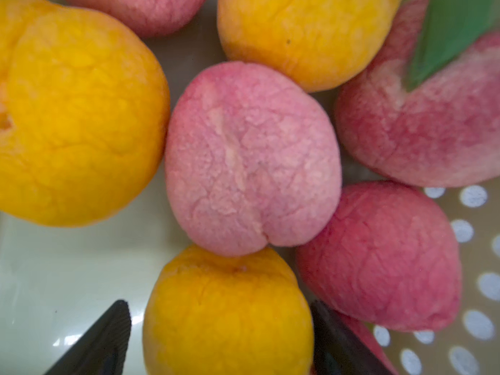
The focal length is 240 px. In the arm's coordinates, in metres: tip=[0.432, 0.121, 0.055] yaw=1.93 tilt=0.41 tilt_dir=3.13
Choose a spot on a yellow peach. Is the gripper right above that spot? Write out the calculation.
Yellow peach: pixel (228, 334)
Going straight down, the gripper lands at: (222, 314)
Error right in the picture ≈ -0.002 m
Error up in the picture ≈ 0.011 m (as if seen from straight overhead; perspective puts the point's pixel below the landing spot)
Picture right, in the arm's axes = (cos(yaw), sin(yaw)) = (cos(1.93), sin(1.93)) = (-0.352, 0.936)
Picture up, in the arm's axes = (-sin(yaw), cos(yaw)) = (-0.936, -0.352)
Move = error right · picture right + error up · picture up = -0.002 · (-0.352, 0.936) + 0.011 · (-0.936, -0.352) = (-0.010, -0.006) m
New position = tip + move = (0.432, 0.121) + (-0.010, -0.006) = (0.422, 0.115) m
Distance to move = √((-0.010)² + (-0.006)²) = 0.012 m
Lined up (within 0.02 m)? 0.012 < 0.02, so yes
